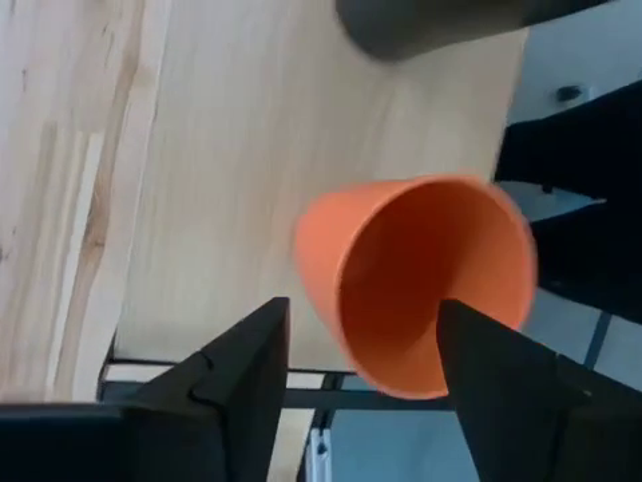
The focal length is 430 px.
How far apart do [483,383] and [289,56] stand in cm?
18.8

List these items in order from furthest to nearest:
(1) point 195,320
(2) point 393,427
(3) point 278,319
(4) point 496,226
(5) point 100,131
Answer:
(2) point 393,427, (5) point 100,131, (1) point 195,320, (4) point 496,226, (3) point 278,319

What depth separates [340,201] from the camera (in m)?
0.186

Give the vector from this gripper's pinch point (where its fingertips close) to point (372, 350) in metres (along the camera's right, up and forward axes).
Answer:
(0.008, -0.024, 0.066)

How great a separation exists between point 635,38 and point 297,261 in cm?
193.0

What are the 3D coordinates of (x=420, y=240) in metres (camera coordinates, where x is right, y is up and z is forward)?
(0.048, 0.000, 0.207)

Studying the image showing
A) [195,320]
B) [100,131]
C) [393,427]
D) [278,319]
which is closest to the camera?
[278,319]

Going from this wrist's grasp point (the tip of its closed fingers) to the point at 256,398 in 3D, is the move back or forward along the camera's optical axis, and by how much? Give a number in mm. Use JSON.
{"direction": "back", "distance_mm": 36}

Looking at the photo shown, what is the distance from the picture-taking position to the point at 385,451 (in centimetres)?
150.9

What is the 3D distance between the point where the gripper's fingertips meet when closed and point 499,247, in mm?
83

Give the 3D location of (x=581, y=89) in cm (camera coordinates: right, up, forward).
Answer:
(88.9, 51.9, 144.9)

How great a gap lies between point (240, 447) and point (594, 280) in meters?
0.759

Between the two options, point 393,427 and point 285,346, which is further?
point 393,427

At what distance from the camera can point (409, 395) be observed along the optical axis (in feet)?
0.510

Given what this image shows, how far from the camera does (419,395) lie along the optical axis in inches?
6.16

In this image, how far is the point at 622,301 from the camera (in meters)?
0.637

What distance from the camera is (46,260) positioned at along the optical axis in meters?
0.333

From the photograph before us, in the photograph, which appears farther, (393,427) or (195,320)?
(393,427)

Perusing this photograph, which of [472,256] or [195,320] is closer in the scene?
[472,256]

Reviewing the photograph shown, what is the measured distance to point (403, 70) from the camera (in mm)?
237

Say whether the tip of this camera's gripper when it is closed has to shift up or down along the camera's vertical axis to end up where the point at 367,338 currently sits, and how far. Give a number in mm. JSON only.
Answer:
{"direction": "down", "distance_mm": 21}

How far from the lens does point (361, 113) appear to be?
0.235m

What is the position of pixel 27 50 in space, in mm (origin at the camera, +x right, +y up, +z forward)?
(-205, 133, 306)

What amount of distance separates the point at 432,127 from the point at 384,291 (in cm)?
10.1

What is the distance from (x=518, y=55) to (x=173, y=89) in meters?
0.198

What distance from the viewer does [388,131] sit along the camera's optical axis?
9.49 inches

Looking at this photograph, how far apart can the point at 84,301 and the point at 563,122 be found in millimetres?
803
